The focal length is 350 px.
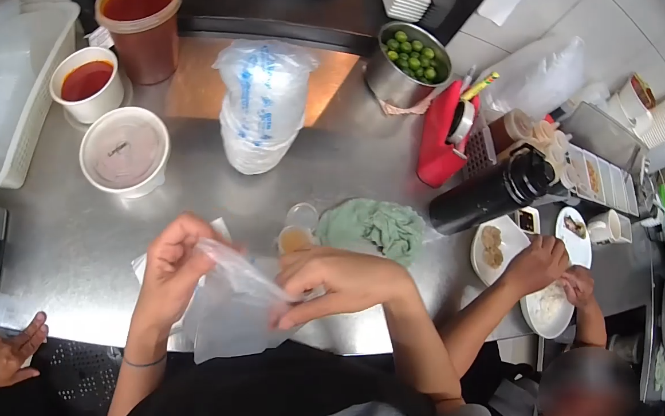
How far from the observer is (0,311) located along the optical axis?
37.5cm

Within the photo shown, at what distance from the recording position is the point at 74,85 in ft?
1.613

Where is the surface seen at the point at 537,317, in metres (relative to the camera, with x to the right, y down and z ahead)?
(0.479, 0.231, 0.677)

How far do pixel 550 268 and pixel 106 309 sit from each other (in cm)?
72.6

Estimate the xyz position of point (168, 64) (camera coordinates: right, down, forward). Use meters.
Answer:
(-0.290, -0.272, 0.561)

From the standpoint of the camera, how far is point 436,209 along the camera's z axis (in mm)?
644

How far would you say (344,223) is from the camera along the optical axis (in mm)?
584

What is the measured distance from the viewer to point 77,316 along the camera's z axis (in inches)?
16.76

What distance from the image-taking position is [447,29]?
0.657 metres

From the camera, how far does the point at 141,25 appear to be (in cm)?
39.7

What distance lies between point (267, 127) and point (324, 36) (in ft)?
1.465

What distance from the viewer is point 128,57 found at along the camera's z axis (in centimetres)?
48.8

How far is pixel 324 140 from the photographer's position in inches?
25.27

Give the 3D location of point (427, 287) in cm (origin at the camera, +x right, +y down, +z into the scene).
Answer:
(17.8, 14.1, 62.2)

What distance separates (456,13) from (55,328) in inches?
37.69
